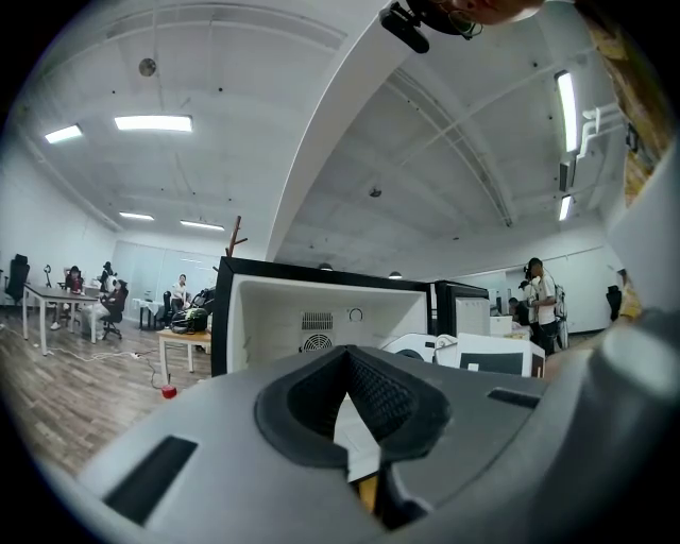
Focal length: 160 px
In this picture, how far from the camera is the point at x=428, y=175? It's about 253 cm away.
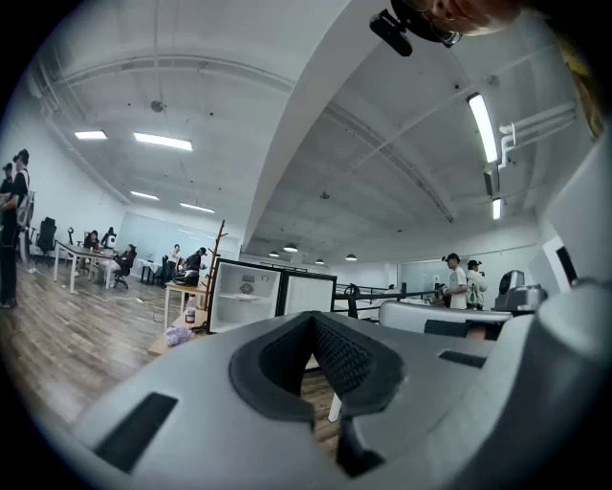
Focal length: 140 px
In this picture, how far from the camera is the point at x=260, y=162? It's about 297 cm away.
